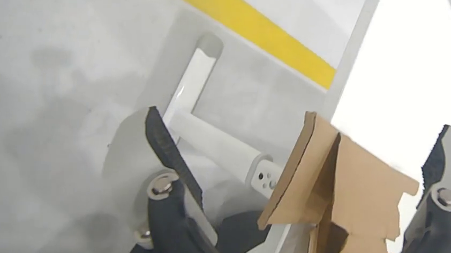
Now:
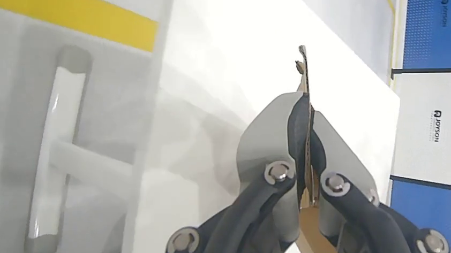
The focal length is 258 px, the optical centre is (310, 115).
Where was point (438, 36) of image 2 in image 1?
out of view
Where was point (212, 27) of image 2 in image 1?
[402, 31]
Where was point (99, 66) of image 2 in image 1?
[226, 55]
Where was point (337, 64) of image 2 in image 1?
out of view
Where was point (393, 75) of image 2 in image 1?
out of view
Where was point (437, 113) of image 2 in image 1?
out of view
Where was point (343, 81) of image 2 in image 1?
out of view
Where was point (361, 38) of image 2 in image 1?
out of view
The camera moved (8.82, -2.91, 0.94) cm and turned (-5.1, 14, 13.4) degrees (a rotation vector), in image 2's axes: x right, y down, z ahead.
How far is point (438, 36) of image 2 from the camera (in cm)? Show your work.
Match in image 1: out of view, so can't triangulate
Estimated depth ≈ 327.9 cm
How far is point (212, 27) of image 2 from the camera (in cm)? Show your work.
Match in image 1: (402, 31)
Lens distortion: small
Without the rotation = (402, 31) rotated by (5.1, -14, -13.4) degrees = (314, -2)
Parallax in x = 314 − 212 = 102 px
Pixels from centre = 314 − 310 = 4 px
Depth = (focal length × move right − pixels from centre × move ahead) ÷ parallax = (258 × 8.82 − 4 × 0.94) ÷ 102 = (2275.56 − 3.76) ÷ 102 = 2271.8 ÷ 102 = 22.3 cm
